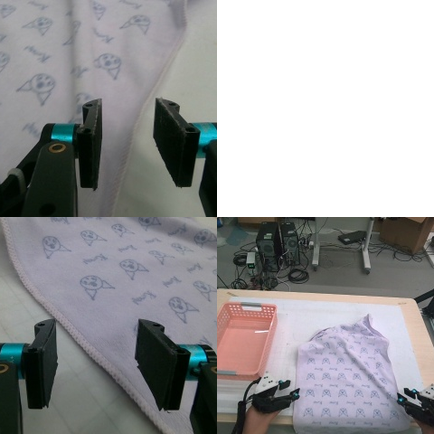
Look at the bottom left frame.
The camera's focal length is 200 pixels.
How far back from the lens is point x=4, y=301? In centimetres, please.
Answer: The camera is 13 centimetres from point x=4, y=301.
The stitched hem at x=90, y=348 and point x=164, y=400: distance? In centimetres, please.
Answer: They're about 6 centimetres apart.
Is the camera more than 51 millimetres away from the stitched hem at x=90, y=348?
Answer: yes
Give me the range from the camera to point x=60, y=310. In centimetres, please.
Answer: 13 centimetres from the camera.
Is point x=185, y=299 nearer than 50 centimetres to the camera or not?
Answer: yes
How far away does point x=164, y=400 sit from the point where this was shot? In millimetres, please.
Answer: Depth: 77 millimetres.
